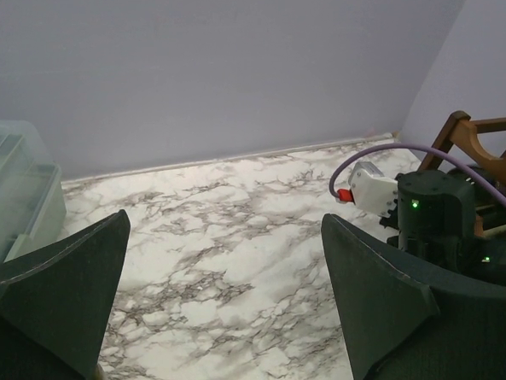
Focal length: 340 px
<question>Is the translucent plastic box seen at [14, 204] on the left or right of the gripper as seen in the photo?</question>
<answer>The translucent plastic box seen at [14, 204] is positioned to the gripper's left.</answer>
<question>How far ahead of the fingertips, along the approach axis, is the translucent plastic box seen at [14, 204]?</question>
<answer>For the fingertips to be even with the translucent plastic box seen at [14, 204], the arm must advance 184mm.</answer>
